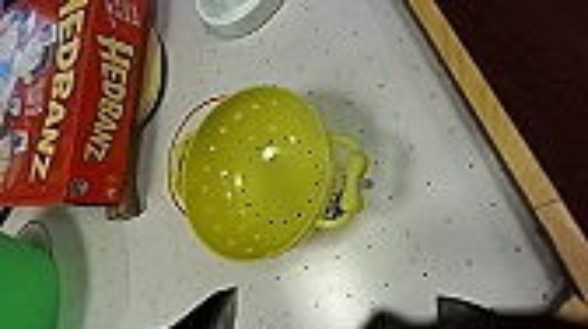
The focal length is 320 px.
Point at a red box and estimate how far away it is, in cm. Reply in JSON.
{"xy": [71, 40], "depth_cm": 33.1}
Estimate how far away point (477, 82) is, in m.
0.183
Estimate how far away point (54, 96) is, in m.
0.329
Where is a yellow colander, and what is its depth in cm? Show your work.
Pixel: (253, 166)
Edge pixels: (231, 96), (301, 237)
Size in pixels = √((301 - 231)² + (237 - 96)²) = 157 px
Real size ≈ 11.8 cm
Depth = focal length × real size / size in pixels = 320 × 11.8 / 157 = 24.1 cm
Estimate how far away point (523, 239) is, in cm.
17.3
